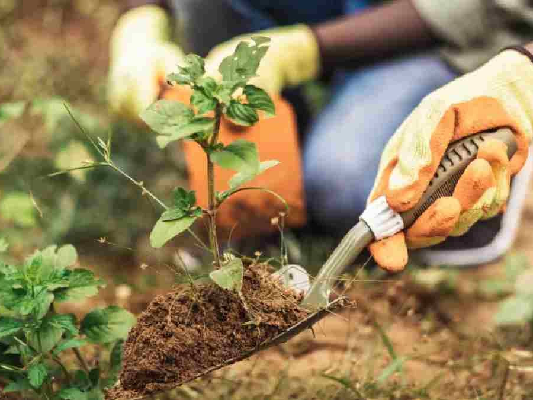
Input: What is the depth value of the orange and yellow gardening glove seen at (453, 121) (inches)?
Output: 29.1 in
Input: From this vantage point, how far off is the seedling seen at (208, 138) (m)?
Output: 0.679 m
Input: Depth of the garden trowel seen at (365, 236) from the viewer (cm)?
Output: 73.0 cm
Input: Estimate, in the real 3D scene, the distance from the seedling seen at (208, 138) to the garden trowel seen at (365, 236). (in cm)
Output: 12.7 cm
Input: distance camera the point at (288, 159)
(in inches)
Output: 40.8 in
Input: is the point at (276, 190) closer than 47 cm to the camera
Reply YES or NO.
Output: NO
